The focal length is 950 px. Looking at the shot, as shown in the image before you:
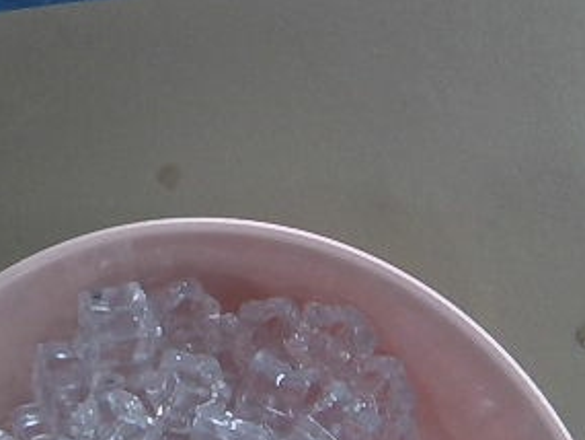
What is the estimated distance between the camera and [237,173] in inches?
13.31

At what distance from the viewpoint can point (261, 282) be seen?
27.6 centimetres

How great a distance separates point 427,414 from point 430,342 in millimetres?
48

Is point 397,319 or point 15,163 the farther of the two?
point 15,163

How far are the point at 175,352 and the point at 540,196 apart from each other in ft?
0.458

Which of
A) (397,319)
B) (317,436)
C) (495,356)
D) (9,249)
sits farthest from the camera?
(9,249)

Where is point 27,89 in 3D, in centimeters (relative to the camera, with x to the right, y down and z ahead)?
(-9.6, -4.7, 33.6)

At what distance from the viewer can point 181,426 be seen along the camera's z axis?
29.3cm

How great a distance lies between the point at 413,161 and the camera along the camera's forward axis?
0.340 m

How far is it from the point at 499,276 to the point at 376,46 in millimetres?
90

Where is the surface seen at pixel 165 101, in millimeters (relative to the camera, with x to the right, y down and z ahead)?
(-46, -42, 337)

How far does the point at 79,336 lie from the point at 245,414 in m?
0.056

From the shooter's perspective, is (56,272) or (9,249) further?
(9,249)

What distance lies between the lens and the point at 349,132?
0.339 meters

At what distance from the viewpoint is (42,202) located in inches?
13.22

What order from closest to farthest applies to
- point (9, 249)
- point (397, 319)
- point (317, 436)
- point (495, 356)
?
point (495, 356) → point (397, 319) → point (317, 436) → point (9, 249)

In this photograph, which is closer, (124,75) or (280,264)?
(280,264)

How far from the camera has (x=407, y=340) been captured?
275 mm

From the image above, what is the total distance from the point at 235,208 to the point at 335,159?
0.040 m

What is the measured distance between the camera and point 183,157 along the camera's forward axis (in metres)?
0.337

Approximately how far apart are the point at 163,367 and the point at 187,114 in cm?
9.5

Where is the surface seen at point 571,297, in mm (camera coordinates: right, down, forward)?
(94, 25, 341)

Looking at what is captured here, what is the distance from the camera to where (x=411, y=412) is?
303mm
